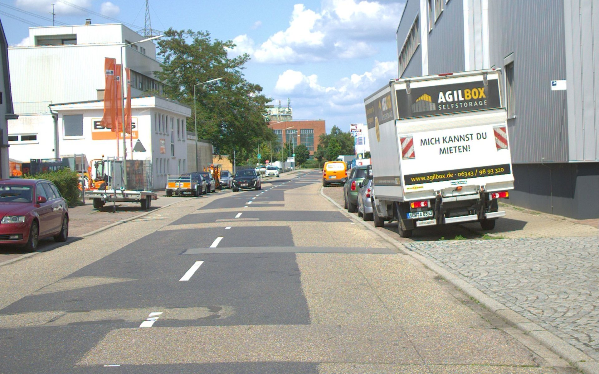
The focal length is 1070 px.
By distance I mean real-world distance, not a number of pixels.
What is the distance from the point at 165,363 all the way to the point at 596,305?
16.7 feet

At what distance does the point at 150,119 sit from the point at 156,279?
5651cm

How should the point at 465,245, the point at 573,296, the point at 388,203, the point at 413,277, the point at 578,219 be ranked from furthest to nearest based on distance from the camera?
the point at 388,203 > the point at 578,219 > the point at 465,245 > the point at 413,277 > the point at 573,296

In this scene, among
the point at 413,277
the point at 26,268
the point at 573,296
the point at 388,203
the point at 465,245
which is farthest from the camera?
the point at 388,203

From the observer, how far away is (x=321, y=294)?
41.1 ft

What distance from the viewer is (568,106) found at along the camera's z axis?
23.7 m

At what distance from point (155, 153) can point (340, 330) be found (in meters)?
61.4

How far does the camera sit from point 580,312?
10.7 metres

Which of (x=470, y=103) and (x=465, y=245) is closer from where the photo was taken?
(x=465, y=245)

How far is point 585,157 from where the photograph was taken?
74.7ft

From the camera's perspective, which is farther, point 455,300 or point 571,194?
point 571,194

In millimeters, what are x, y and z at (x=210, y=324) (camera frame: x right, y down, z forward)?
(-842, 1366, 10373)

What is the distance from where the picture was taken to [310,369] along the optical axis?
801 centimetres

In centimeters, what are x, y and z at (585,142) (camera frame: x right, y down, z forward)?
(613, -85, 2278)

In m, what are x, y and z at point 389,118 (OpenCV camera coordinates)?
(2.01, -1.39, 23.22)

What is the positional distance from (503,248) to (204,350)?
401 inches

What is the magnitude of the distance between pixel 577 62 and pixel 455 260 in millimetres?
7612

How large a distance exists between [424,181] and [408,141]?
87cm

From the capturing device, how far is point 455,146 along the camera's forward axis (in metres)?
21.2

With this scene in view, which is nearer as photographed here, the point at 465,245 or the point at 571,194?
the point at 465,245

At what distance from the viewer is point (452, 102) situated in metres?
21.3

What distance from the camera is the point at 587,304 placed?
11206 millimetres

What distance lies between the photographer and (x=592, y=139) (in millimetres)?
22760
